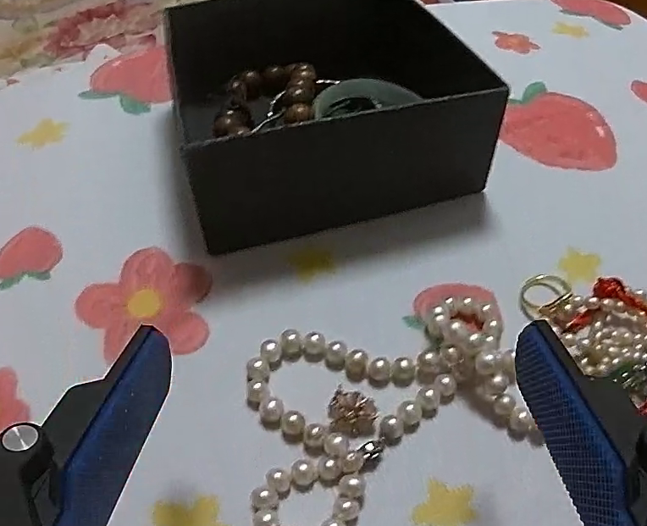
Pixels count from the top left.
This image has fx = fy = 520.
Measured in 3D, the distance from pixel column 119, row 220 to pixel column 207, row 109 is 8.4 cm.
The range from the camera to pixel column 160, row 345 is 11.5 cm.
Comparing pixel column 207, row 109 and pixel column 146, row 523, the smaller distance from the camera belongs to pixel column 146, row 523.
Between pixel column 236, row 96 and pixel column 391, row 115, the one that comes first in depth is pixel column 391, row 115.
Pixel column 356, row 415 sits 16.0 cm from the camera.
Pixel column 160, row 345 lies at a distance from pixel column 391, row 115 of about 11.4 cm.
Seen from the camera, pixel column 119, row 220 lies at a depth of 22.1 cm.
